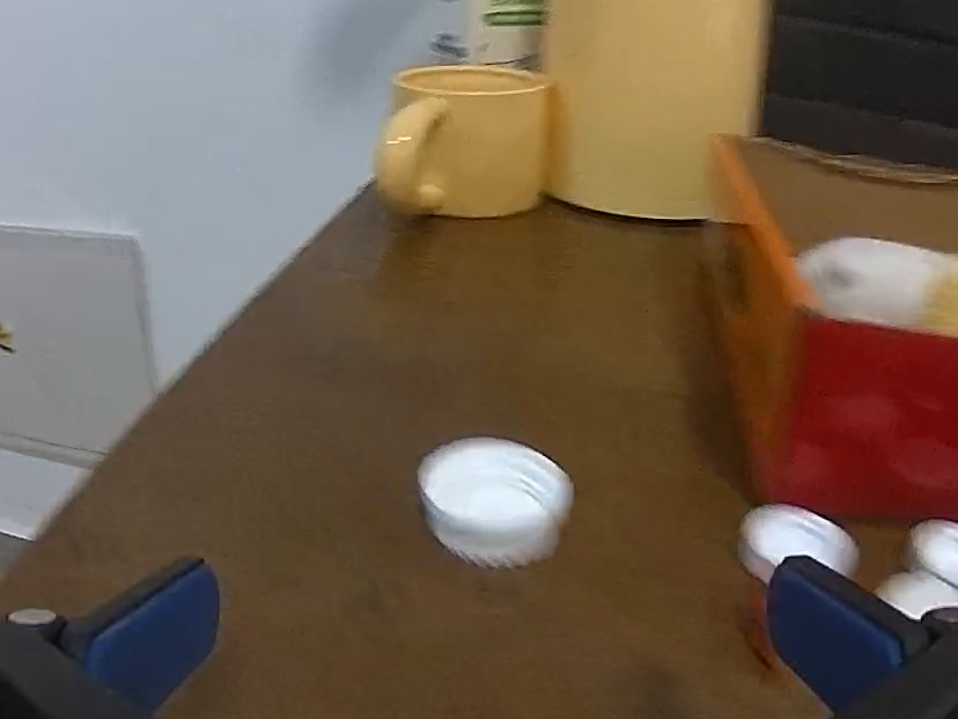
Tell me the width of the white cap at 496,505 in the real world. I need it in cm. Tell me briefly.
4.2 centimetres, roughly.
